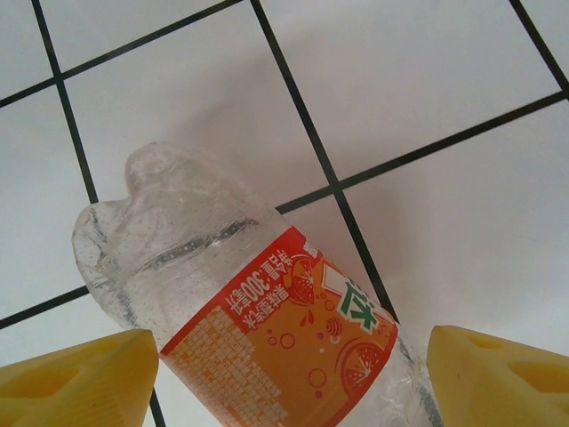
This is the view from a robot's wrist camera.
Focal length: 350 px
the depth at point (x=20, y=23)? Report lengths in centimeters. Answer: About 17.3 centimeters
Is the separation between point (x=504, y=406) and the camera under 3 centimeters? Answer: Nope
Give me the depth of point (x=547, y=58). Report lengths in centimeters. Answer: About 14.2 centimeters
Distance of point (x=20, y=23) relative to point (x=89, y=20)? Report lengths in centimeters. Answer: About 3.6 centimeters
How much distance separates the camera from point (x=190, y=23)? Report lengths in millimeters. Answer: About 163 millimeters
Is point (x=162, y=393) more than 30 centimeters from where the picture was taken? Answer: Nope
